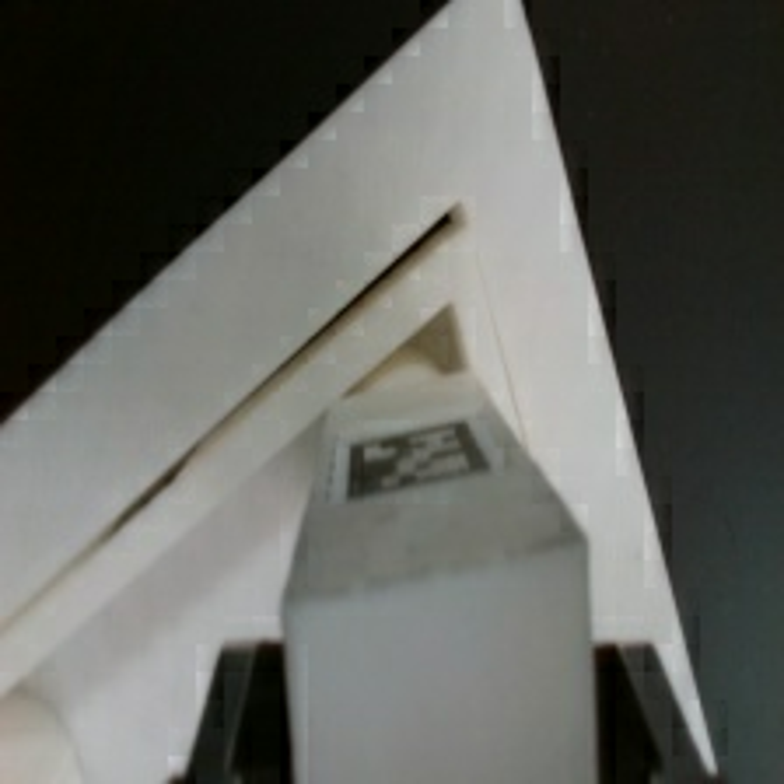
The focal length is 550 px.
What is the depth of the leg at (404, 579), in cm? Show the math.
Real size ≈ 3.2 cm
Opposite edges: (288, 579), (586, 579)
Size in pixels = 586 − 288 = 298 px
Depth = focal length × real size ÷ size in pixels = 550 × 3.2 ÷ 298 = 5.9 cm
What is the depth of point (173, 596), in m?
0.144
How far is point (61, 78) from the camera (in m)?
0.133
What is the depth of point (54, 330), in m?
0.138
